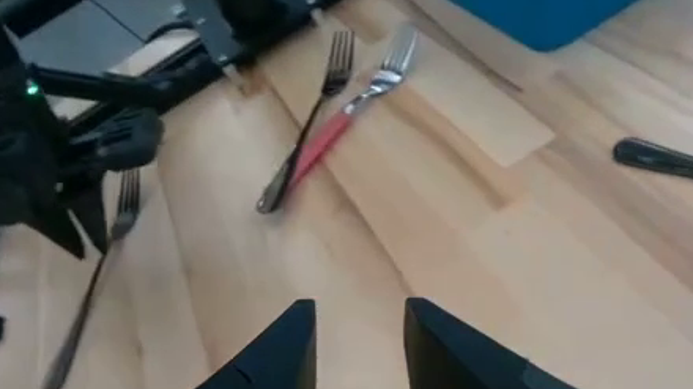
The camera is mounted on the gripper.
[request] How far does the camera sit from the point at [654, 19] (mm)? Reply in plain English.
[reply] About 376 millimetres.
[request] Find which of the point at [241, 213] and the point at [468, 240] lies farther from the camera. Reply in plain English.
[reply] Probably the point at [241, 213].
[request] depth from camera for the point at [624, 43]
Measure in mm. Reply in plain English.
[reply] It's about 373 millimetres away.
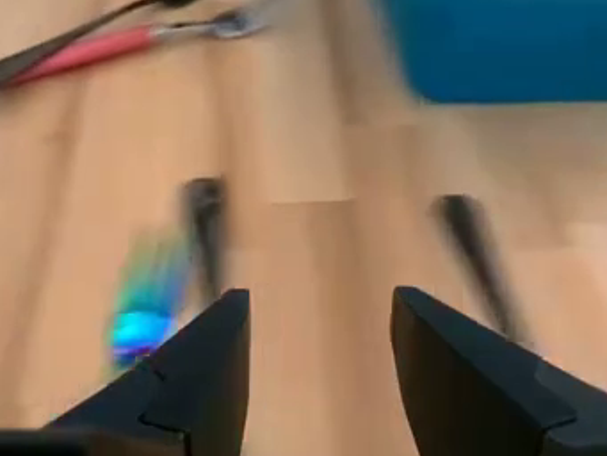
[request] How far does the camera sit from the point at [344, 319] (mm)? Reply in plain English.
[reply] About 231 millimetres.
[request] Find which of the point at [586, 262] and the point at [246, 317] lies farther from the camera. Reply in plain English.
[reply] Probably the point at [586, 262].
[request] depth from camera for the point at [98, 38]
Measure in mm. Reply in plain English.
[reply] It's about 322 millimetres away.
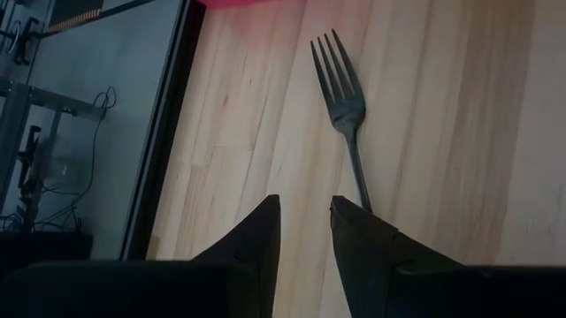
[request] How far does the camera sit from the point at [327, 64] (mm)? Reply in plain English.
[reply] About 204 millimetres.
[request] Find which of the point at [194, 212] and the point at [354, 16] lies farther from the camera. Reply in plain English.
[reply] Probably the point at [194, 212].
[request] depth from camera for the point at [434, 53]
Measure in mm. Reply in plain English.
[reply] It's about 167 millimetres away.
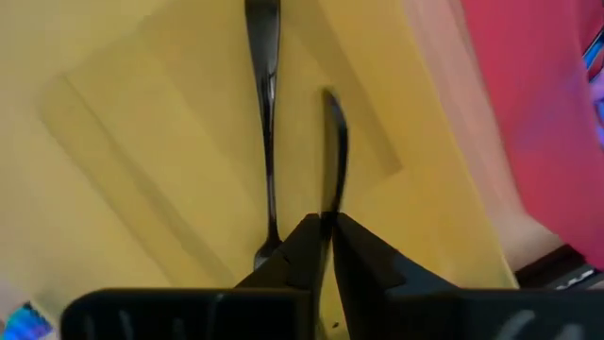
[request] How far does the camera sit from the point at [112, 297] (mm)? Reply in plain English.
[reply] About 34 millimetres.
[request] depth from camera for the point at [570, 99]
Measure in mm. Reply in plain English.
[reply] It's about 185 millimetres away.
